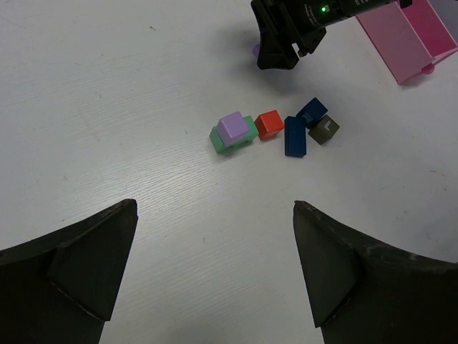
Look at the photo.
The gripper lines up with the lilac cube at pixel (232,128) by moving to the right.
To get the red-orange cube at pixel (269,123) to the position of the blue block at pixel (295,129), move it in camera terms 4 centimeters to the right, 0 centimeters down and 3 centimeters forward.
